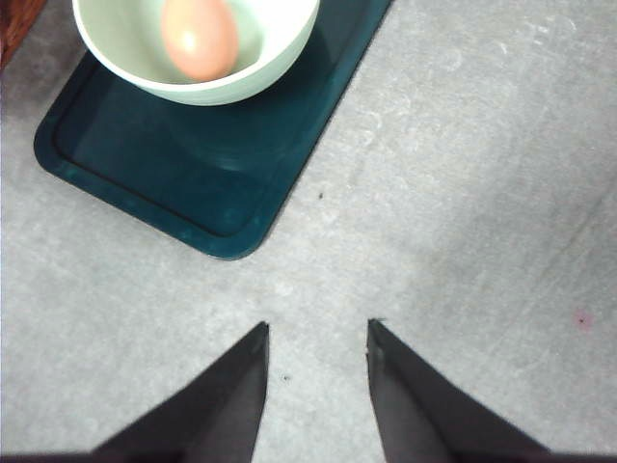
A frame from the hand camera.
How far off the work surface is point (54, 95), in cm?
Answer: 0.0 cm
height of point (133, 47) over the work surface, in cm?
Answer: 3.3 cm
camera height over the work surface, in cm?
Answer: 25.1 cm
